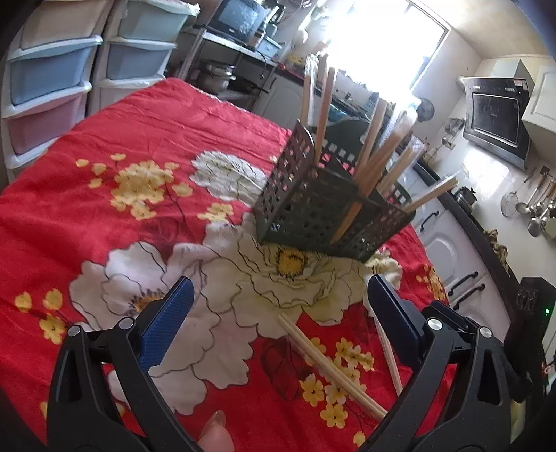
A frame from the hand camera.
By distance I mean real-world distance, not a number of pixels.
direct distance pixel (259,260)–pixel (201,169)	14 cm
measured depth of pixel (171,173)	23 cm
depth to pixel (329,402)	13 cm
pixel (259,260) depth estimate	21 cm
